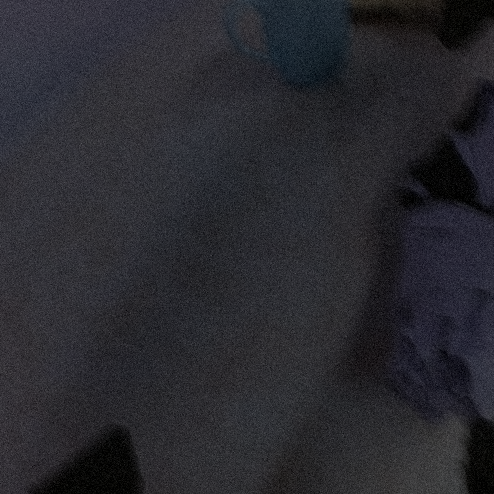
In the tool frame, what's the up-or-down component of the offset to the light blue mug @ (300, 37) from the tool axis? Up by 12.5 cm
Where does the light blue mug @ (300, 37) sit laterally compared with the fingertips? Right by 0.4 cm
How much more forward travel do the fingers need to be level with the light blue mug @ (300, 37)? 28.1 cm
